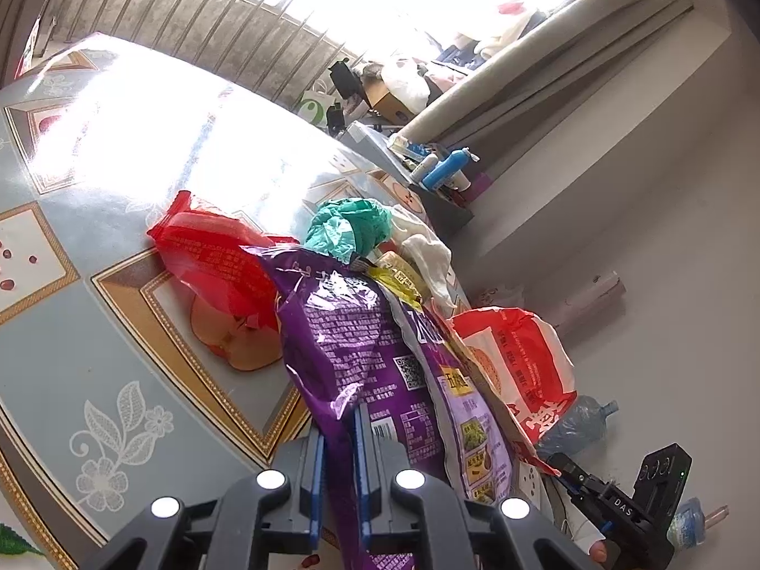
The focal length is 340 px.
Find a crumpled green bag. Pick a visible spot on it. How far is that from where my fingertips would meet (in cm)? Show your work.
Where the fingertips would meet: at (341, 420), depth ≈ 13.1 cm
Crumpled green bag: at (351, 223), depth ≈ 24.2 cm
Ahead = object depth - fingertip depth = 24.2 - 13.1 = 11.1 cm
Right of the fingertips ≈ 0.7 cm
Down from the fingertips ≈ -11.5 cm
Straight-line distance = √(ahead² + right² + down²) = √(11.1² + 0.7² + (-11.5)²) = 16.0 cm
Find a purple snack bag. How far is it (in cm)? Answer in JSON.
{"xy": [368, 361], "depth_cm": 13.3}
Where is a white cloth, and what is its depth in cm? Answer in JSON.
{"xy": [428, 251], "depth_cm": 36.2}
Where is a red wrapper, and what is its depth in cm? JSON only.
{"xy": [218, 262], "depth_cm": 16.9}
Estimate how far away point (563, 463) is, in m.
0.260
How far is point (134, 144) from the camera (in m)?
0.203
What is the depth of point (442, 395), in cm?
15.3
